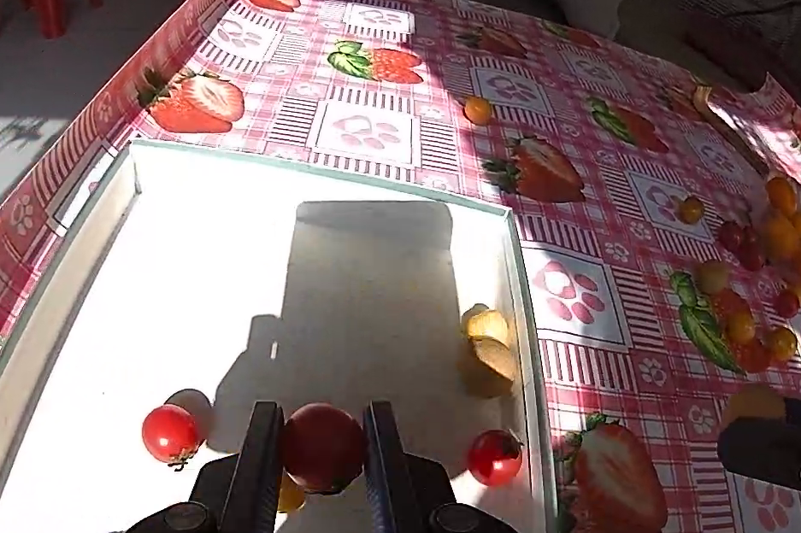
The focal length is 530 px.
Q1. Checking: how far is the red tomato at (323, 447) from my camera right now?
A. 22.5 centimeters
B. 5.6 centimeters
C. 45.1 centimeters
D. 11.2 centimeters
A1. D

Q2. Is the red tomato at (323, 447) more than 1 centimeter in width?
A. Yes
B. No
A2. A

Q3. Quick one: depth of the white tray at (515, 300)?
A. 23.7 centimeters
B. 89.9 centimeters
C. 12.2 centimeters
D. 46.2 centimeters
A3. A

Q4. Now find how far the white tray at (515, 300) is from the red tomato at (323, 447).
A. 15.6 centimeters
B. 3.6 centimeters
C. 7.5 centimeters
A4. A

